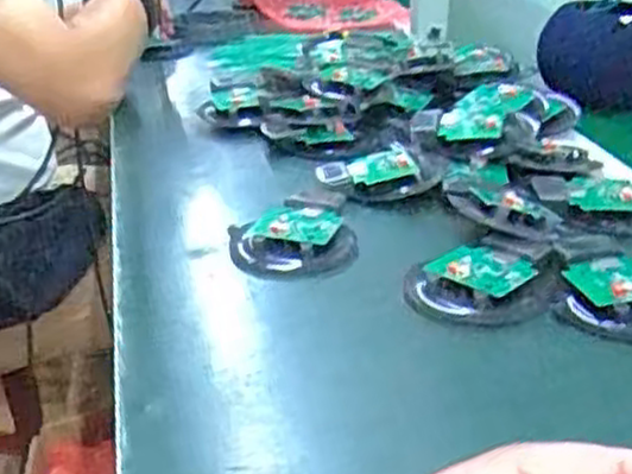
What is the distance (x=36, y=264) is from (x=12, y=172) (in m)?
0.12

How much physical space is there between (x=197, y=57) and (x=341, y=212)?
54.5cm

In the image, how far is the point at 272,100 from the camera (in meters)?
0.90

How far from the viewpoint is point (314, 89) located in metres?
0.90

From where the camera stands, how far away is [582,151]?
778mm

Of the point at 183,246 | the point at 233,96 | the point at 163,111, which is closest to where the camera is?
the point at 183,246

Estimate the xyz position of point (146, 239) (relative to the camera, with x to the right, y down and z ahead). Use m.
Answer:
(-0.127, 0.002, 0.686)

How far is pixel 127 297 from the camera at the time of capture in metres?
0.61

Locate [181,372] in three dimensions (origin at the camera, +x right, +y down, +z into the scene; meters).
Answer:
(-0.079, 0.079, 0.531)

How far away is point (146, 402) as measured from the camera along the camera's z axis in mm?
503

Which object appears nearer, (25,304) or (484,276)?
(484,276)

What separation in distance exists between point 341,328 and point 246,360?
69mm

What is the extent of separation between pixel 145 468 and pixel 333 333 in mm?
161

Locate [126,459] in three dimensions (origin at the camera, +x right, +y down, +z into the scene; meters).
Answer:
(-0.096, 0.113, 0.464)

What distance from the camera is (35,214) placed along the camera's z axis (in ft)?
3.31

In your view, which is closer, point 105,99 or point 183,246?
point 183,246

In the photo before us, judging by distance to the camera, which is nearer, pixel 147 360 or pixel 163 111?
pixel 147 360

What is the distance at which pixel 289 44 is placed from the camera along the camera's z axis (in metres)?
1.15

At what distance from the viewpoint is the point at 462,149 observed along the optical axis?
2.572 ft

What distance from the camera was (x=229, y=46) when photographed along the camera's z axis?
115.3 cm

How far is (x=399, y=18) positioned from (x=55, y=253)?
0.59 m

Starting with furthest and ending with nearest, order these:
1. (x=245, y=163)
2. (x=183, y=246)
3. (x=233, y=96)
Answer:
(x=233, y=96) > (x=245, y=163) > (x=183, y=246)

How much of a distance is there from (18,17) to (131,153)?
0.574 feet
